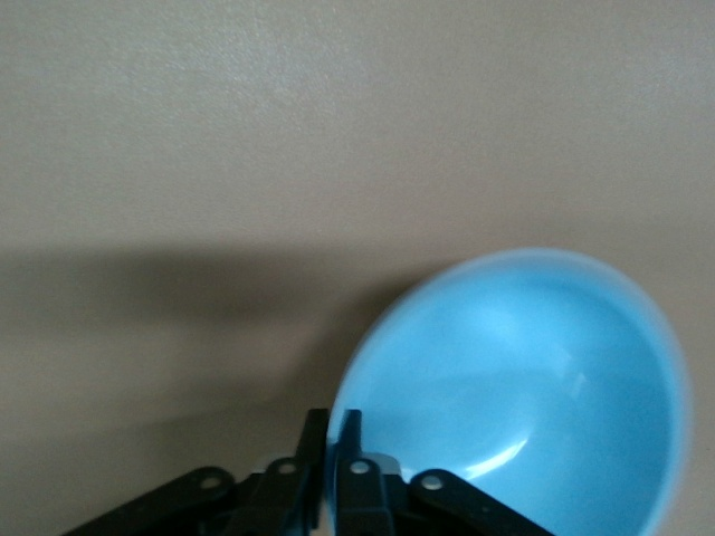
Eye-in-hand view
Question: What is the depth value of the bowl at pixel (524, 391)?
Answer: 178 millimetres

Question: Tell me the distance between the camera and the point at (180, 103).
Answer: 140 millimetres

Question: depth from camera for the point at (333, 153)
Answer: 157 millimetres

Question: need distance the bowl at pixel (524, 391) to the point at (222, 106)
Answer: 158 millimetres

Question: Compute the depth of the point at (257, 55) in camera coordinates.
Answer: 144 millimetres

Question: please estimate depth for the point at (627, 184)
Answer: 197 millimetres

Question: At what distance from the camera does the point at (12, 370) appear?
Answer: 143 millimetres

